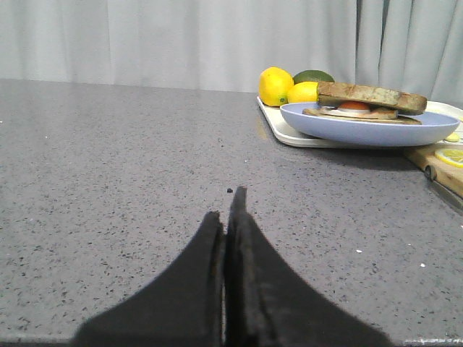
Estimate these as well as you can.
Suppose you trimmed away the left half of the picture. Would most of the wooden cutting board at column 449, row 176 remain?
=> yes
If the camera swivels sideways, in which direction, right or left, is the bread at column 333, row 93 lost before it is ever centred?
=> left
